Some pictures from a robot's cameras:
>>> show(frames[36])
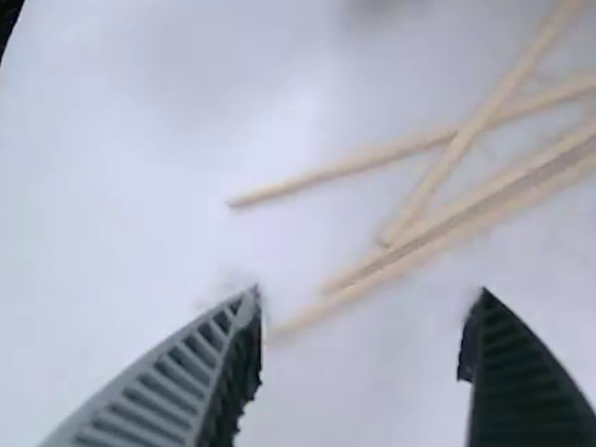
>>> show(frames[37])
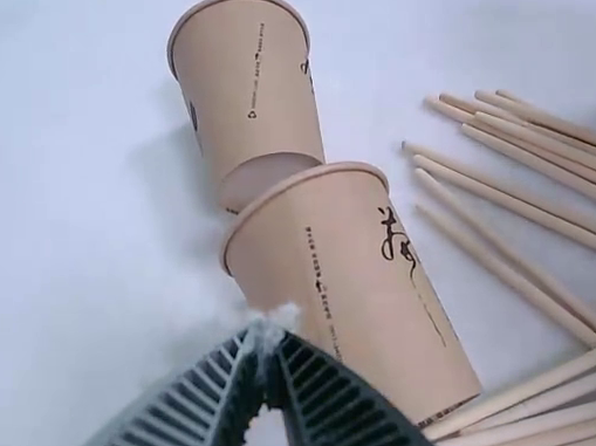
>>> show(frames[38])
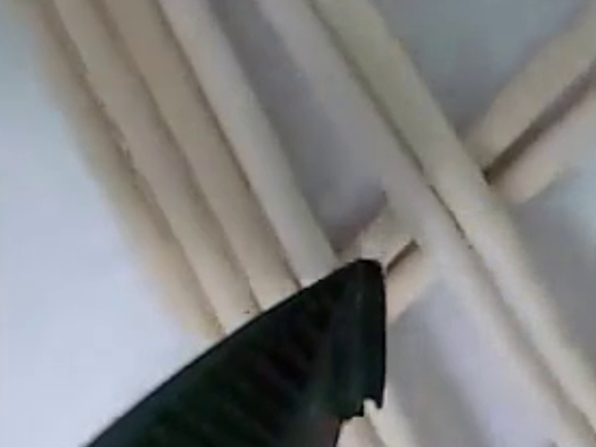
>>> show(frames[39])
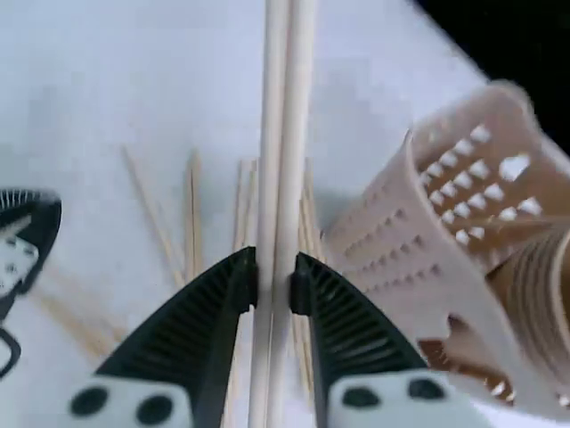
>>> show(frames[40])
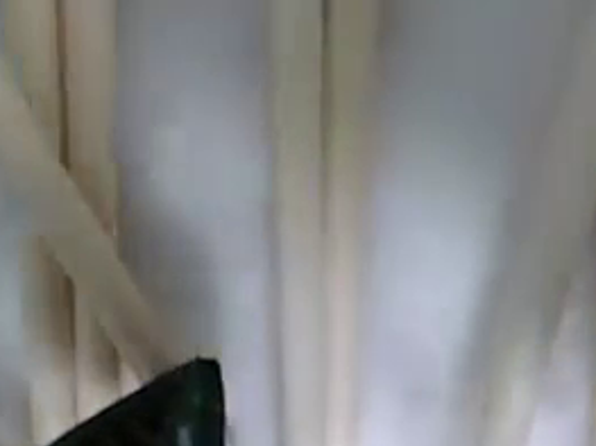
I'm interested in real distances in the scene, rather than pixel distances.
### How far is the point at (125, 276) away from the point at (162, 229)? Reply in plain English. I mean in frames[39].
The distance from the point at (125, 276) to the point at (162, 229) is 43 mm.

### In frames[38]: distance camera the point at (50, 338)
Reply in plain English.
The camera is separated from the point at (50, 338) by 145 mm.

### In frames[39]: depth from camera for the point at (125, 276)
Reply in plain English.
The estimated depth of the point at (125, 276) from the camera is 291 mm.

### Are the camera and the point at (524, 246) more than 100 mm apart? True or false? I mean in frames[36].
true

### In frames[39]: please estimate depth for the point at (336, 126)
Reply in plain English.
The distance between the lens and the point at (336, 126) is 362 mm.

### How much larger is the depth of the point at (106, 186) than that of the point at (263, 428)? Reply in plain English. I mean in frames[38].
Relative to the camera, the point at (106, 186) is deeper than the point at (263, 428) by 28 mm.

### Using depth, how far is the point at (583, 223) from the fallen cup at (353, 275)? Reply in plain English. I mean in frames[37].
Going straight from the point at (583, 223) to the fallen cup at (353, 275) covers 124 mm.

